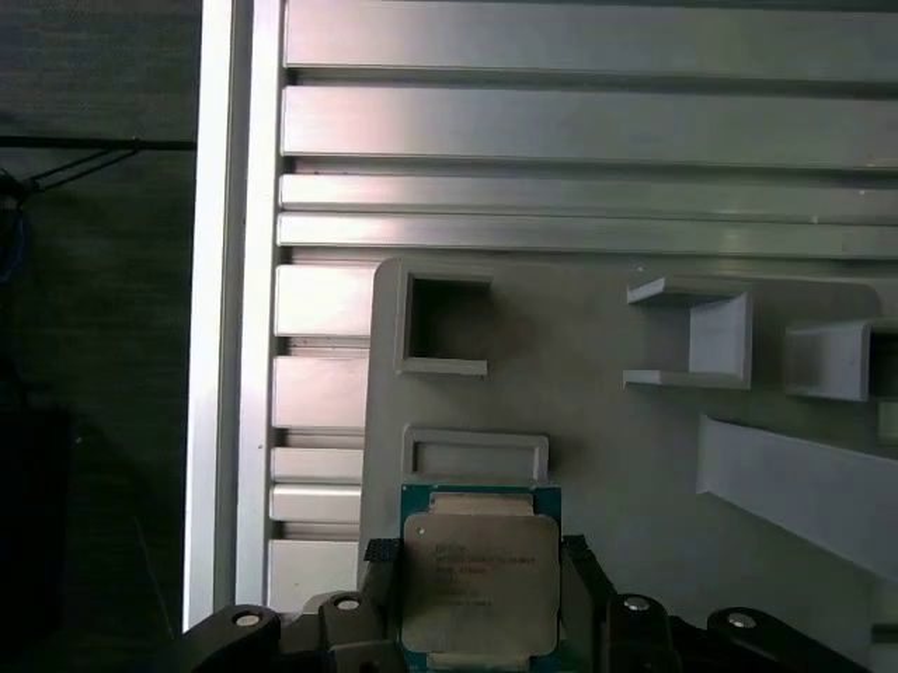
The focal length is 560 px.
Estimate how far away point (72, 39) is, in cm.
112.5
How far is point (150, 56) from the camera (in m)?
1.120
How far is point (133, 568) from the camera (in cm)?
107.3
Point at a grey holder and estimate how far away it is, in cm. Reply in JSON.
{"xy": [716, 361], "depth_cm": 21.2}
